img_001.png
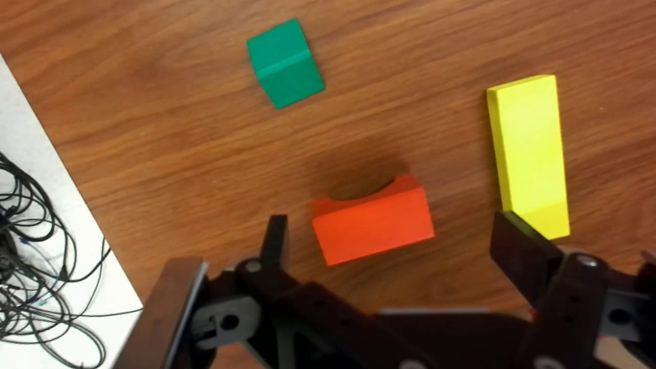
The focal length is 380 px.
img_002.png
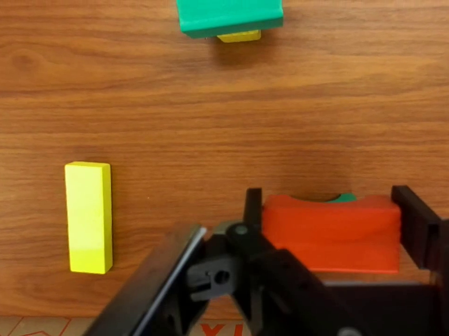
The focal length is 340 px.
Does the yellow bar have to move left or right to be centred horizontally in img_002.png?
right
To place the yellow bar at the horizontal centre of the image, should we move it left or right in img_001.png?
left
